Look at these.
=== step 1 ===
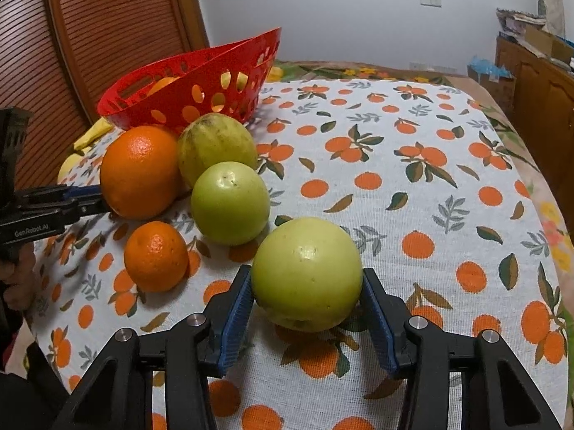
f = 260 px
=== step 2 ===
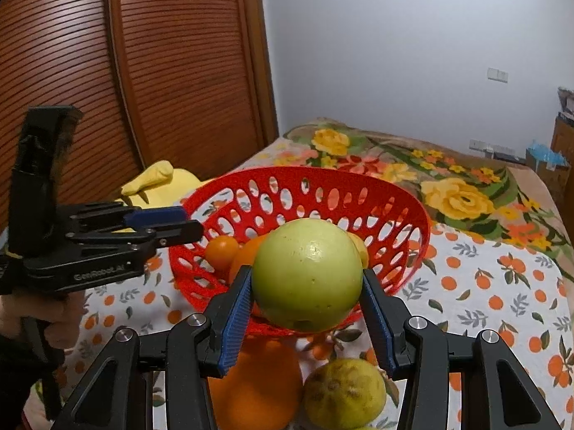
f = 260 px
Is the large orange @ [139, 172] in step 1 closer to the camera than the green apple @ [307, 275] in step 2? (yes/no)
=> No.
